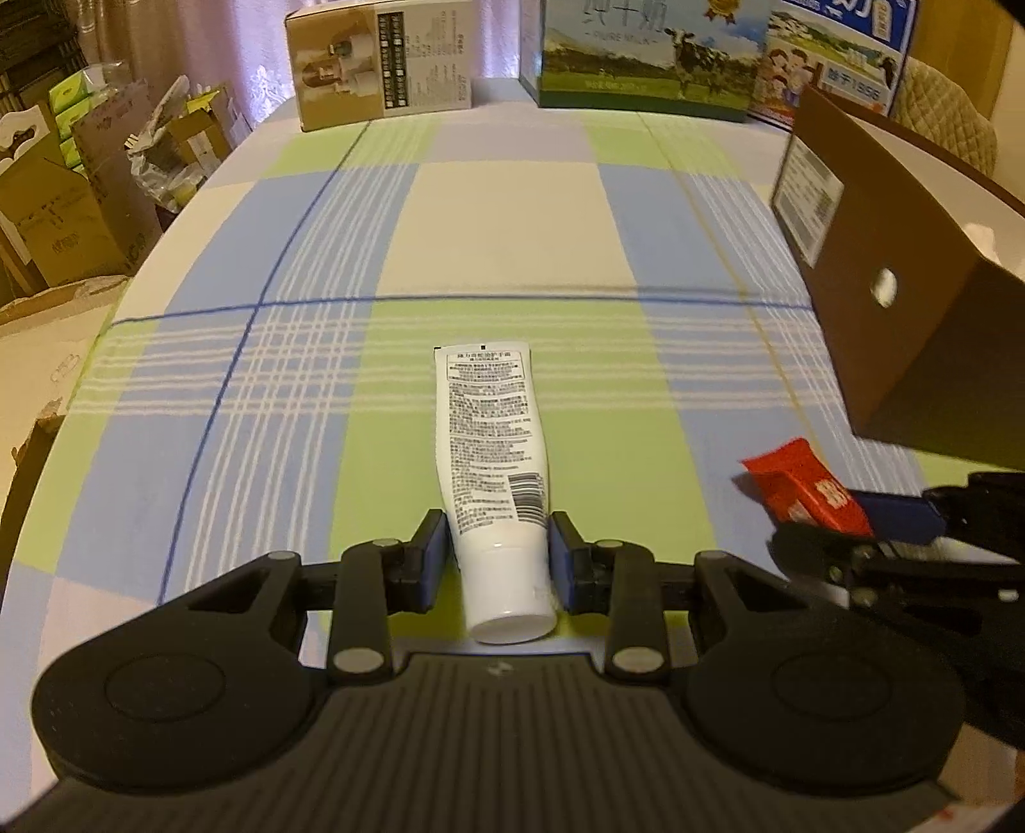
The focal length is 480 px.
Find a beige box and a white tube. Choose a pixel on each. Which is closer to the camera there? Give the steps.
Beige box: at (364, 62), depth ≈ 35.9 cm
White tube: at (489, 441), depth ≈ 17.0 cm
Compare the depths: 17.0 < 35.9
Closer to the camera: white tube
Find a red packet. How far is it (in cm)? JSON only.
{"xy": [799, 487], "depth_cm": 15.3}
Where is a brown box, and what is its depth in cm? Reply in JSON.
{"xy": [902, 276], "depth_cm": 15.6}
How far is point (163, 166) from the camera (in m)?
0.709
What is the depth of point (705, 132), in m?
0.423
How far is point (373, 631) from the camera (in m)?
0.069
